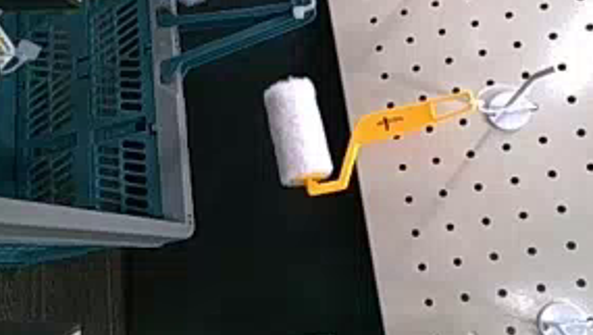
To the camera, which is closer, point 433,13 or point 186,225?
point 186,225

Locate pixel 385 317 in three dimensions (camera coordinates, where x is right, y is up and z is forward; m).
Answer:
(0.076, -0.127, 0.379)

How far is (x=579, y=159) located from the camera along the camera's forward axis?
1.181 ft

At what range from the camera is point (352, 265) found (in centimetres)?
40.8

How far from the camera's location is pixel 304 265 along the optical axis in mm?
421

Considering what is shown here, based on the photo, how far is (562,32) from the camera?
38.0 centimetres

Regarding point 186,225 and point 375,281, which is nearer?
point 186,225

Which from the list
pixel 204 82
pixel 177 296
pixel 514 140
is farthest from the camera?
pixel 204 82

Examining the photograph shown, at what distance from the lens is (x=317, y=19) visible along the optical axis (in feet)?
1.494

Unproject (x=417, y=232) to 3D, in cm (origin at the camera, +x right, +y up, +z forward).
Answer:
(10.3, -5.5, 38.5)

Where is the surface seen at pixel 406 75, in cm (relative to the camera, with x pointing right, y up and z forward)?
(10.1, 8.4, 41.1)

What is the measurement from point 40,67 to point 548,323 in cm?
46.4

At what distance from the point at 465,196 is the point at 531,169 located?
0.057m

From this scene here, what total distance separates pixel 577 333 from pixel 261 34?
0.328 m

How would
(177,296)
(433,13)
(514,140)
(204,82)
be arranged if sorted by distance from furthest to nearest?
(204,82) > (177,296) > (433,13) > (514,140)

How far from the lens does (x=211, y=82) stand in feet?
1.578

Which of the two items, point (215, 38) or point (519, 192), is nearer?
point (519, 192)

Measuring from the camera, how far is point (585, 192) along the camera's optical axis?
13.96 inches

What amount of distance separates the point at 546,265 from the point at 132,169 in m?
0.332

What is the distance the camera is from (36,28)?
1.280 ft

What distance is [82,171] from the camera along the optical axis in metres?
0.346

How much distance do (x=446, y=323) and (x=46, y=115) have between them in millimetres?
372

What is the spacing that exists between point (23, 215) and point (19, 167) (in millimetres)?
218
